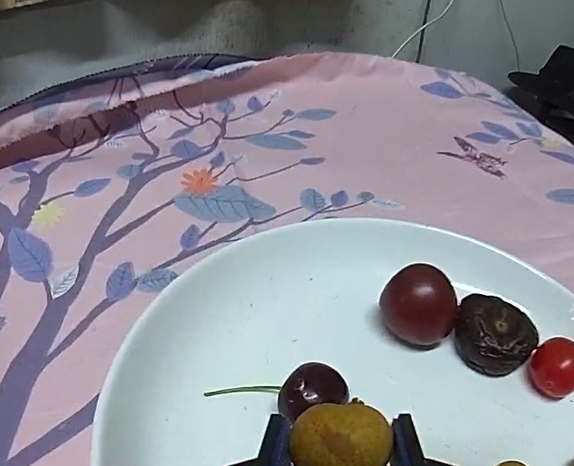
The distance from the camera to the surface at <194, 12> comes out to 859 mm.
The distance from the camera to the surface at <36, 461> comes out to 157 mm.
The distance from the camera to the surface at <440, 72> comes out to 568 mm.
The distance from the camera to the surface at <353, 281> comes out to 242 mm.
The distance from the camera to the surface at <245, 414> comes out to 181 mm.
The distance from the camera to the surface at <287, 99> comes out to 476 mm.
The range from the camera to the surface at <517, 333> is 202 mm.
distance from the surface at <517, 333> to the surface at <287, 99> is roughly 353 mm
